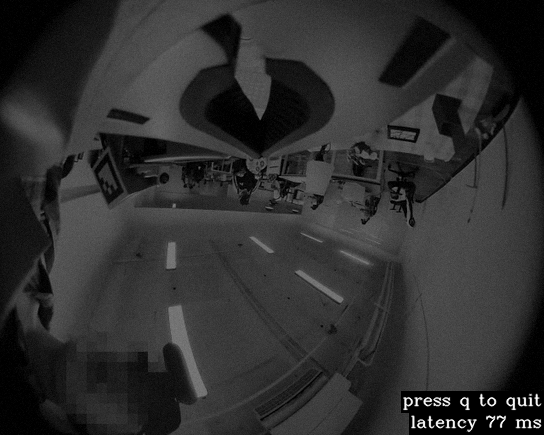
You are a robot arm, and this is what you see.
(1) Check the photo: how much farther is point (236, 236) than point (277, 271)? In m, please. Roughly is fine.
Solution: 1.4
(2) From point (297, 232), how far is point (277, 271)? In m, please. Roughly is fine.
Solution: 2.8
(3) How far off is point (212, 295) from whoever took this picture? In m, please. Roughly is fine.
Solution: 2.4
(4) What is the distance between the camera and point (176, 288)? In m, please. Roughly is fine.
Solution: 2.3
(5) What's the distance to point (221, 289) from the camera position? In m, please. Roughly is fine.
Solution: 2.6
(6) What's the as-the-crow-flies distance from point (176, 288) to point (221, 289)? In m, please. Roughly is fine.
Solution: 1.0
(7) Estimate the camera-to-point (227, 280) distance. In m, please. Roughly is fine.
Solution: 2.9
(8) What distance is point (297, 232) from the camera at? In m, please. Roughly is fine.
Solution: 6.0
